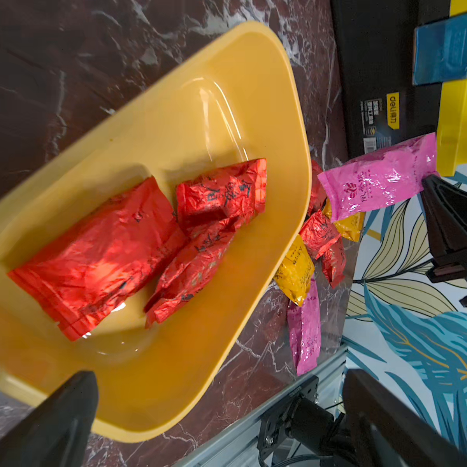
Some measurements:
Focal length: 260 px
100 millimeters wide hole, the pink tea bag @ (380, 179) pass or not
yes
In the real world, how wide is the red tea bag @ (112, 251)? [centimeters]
5.3 centimeters
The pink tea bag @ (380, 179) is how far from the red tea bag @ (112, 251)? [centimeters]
26.8 centimeters
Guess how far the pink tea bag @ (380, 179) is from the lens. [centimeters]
27.4 centimeters
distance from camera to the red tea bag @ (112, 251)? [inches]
6.2 inches
